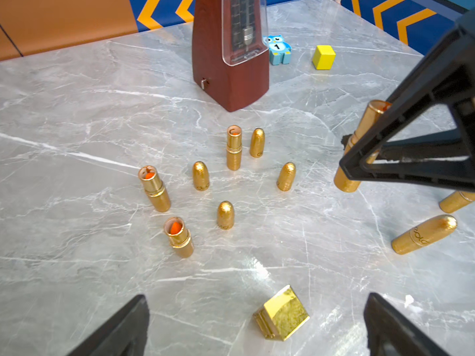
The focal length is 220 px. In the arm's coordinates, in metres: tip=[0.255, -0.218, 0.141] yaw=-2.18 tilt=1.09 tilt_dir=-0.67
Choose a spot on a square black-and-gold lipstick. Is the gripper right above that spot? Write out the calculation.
Square black-and-gold lipstick: pixel (281, 313)
Where the gripper would land: (241, 326)
Offset right in the image ≈ 0.021 m
Offset up in the image ≈ 0.003 m
Image right, in the arm's axes = (cos(yaw), sin(yaw)) = (cos(-2.18), sin(-2.18)) = (-0.572, -0.820)
Image up, in the arm's axes = (-sin(yaw), cos(yaw)) = (0.820, -0.572)
Move = offset right · image right + offset up · image up = 0.021 · (-0.572, -0.820) + 0.003 · (0.820, -0.572) = (-0.010, -0.019) m
Target = tip + move = (0.255, -0.218) + (-0.010, -0.019) = (0.245, -0.237) m
Length of the move = √((-0.010)² + (-0.019)²) = 0.021 m
Lined up (within 0.02 m)? 0.021 ≥ 0.02, so no
